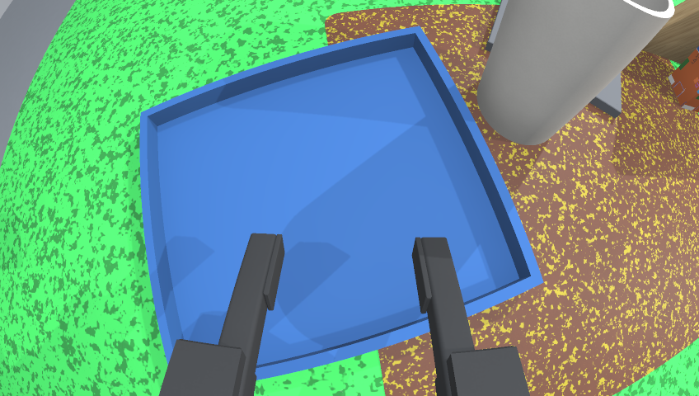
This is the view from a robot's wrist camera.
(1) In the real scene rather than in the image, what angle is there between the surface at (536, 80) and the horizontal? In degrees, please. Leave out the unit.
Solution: 87
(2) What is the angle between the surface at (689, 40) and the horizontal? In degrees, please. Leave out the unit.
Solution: 69
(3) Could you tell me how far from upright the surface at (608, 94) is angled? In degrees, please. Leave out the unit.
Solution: 90
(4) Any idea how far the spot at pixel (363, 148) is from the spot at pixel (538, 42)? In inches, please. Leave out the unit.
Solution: 4.2
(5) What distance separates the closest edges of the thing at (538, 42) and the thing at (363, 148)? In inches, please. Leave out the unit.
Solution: 0.6
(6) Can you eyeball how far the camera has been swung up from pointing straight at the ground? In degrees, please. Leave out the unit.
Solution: 18
